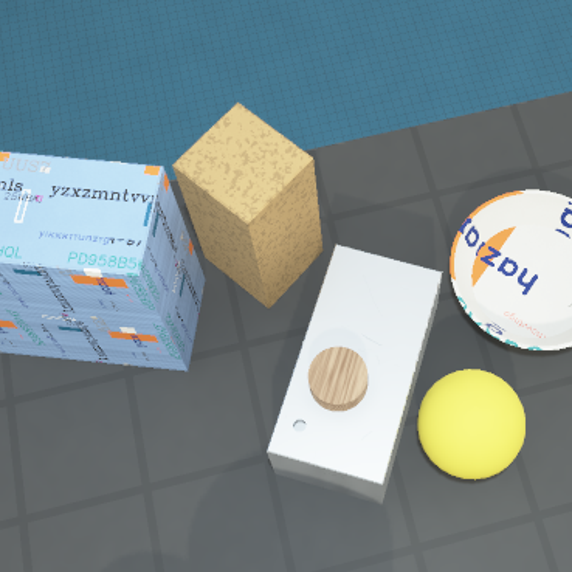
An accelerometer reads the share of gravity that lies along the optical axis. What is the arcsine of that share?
67°.
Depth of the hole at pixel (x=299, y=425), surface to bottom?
0.5 cm.
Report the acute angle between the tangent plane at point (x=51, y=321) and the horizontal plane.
90°.
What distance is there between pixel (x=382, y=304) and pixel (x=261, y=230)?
6.3 cm.
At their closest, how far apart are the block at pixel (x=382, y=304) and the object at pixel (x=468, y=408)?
0.6 cm.
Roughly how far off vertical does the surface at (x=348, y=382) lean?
90°.
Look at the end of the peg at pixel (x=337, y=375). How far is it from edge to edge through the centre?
2.4 cm.
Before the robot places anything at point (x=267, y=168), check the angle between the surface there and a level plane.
0°.
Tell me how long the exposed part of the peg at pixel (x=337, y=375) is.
1.1 cm.
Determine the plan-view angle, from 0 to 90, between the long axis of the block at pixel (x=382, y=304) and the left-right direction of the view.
72°.
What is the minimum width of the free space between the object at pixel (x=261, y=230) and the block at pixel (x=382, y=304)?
1.5 cm.
